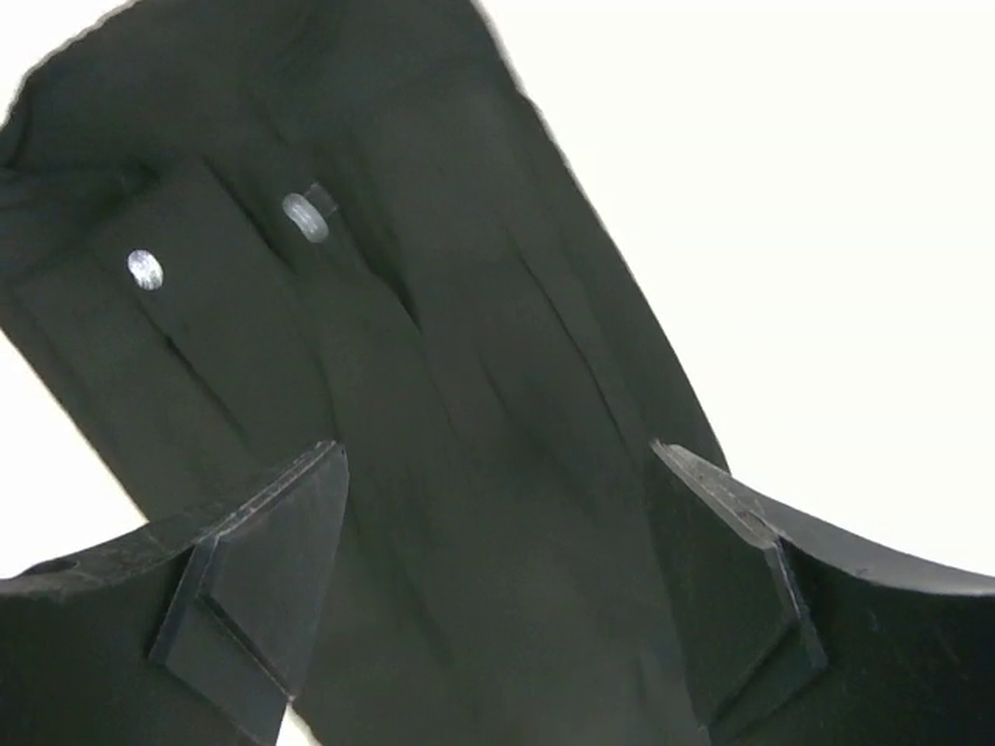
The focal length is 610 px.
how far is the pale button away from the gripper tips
21.0 cm

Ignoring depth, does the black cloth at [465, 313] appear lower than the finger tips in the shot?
no

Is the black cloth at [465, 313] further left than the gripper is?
yes

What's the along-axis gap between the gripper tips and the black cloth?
12.5 cm

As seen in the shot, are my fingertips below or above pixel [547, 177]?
below

